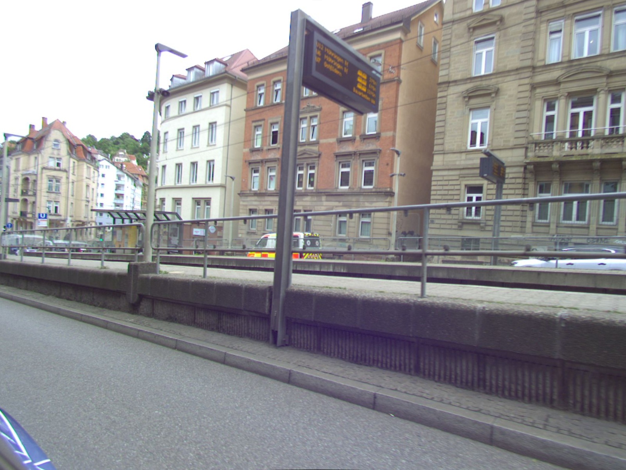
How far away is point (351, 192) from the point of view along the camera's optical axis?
2658 cm

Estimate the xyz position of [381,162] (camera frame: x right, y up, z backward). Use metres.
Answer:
(4.43, 4.57, -25.25)

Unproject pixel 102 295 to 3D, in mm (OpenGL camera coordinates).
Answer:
(-4165, -1151, -7810)

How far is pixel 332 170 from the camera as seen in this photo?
27.6m

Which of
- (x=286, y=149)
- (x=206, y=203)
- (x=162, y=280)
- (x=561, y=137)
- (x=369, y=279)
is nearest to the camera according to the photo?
(x=286, y=149)

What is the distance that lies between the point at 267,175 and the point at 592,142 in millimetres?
21858

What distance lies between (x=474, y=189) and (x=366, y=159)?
7362mm

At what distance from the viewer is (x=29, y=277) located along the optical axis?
10.5 m

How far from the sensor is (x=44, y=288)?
32.4ft

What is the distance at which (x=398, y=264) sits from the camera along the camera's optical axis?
41.0 ft

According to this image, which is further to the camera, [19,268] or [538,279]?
[19,268]

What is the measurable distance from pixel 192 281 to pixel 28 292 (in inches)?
285

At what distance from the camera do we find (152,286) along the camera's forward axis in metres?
6.50

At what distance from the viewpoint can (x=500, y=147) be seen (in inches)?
811

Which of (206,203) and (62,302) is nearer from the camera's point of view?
(62,302)

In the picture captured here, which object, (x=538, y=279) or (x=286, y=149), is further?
(x=538, y=279)

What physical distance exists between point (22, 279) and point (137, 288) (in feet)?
21.2

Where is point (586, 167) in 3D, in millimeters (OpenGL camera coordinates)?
(13030, 3139, -18338)

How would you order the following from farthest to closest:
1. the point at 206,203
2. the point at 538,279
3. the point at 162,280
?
the point at 206,203
the point at 538,279
the point at 162,280

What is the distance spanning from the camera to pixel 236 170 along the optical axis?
36926mm

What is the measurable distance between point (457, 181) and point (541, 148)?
4530 mm

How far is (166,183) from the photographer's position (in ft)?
135

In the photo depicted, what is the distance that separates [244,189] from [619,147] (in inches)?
1003
